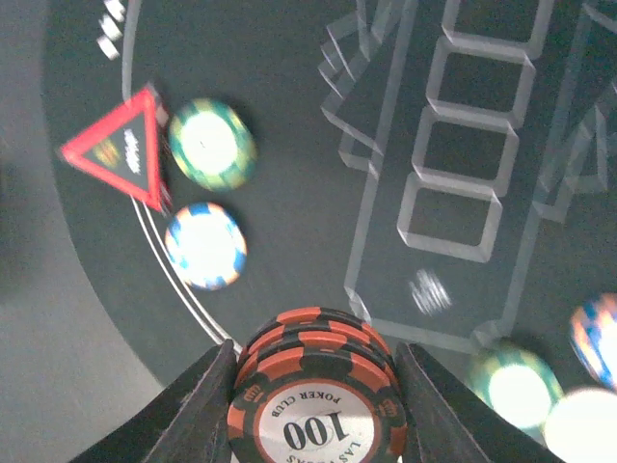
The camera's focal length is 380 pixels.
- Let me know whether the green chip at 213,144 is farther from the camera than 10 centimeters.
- Yes.
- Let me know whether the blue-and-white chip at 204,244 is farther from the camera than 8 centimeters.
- Yes.
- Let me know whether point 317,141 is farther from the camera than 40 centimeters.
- No.
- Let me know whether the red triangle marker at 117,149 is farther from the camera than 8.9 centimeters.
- Yes.
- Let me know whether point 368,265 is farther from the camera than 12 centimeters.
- Yes.
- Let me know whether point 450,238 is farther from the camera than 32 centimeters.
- No.
